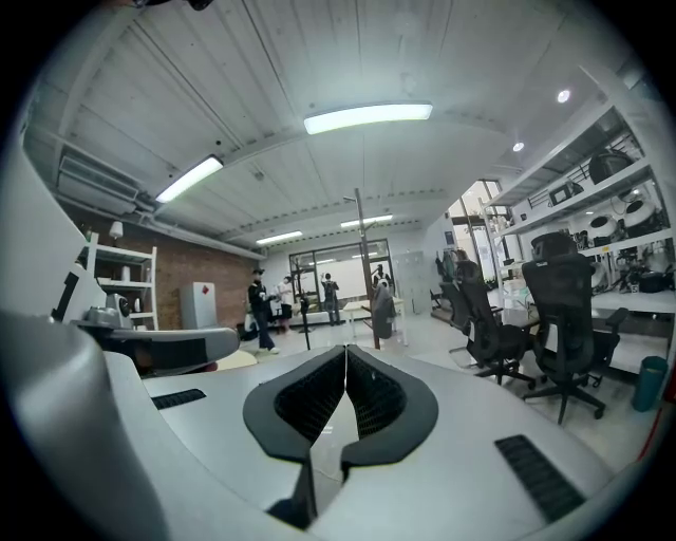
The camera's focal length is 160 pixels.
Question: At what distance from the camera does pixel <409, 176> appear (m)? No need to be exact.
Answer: 2.54 m.

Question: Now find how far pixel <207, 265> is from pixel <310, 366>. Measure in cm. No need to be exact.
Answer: 455 cm.

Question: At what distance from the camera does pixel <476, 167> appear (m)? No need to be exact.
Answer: 2.12 m.

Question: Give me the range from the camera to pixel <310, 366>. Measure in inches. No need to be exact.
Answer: 3 in.

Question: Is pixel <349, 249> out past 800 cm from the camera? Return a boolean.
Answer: False

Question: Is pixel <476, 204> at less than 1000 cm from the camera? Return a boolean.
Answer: True

